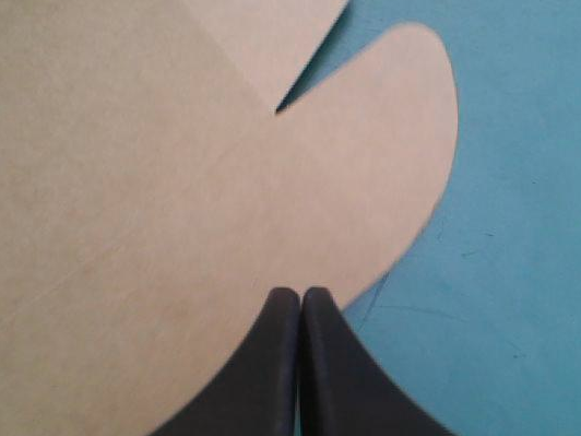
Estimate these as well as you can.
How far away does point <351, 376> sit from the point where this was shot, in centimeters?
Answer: 8.4 centimeters
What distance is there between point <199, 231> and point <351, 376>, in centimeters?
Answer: 18.1 centimeters
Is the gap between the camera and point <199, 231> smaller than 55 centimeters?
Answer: Yep
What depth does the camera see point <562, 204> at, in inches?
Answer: 12.0 inches
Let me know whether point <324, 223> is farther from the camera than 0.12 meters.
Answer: Yep
